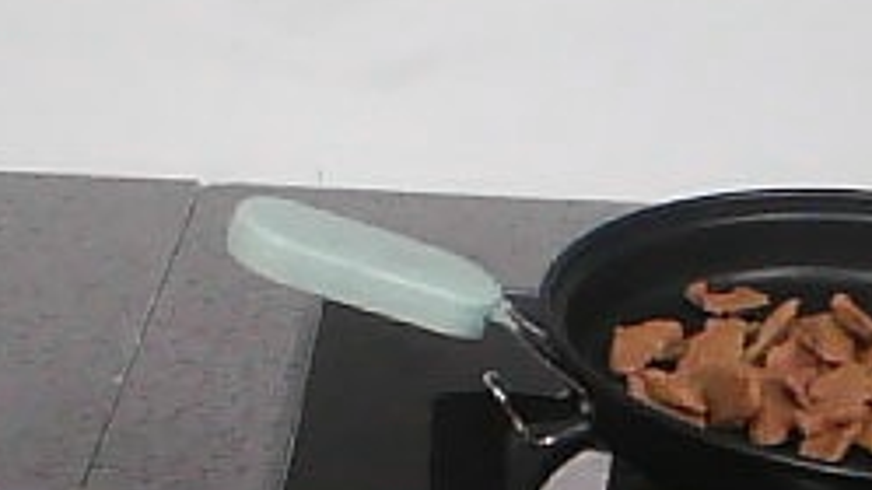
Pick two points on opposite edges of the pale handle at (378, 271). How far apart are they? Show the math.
Real span ≈ 6.6 cm
Edge pixels: (229, 224), (500, 309)
Apparent span = √((500 − 229)² + (309 − 224)²) = 284 px
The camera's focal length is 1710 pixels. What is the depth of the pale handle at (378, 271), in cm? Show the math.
Distance from the camera = focal length × real span ÷ apparent span = 1710 × 6.6 ÷ 284 = 39.7 cm
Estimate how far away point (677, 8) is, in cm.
67.8
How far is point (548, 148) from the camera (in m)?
0.711
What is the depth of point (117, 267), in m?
0.644
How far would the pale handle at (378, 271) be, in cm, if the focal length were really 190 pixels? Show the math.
Distance from the camera = focal length × real span ÷ apparent span = 190 × 6.6 ÷ 284 = 4.4 cm
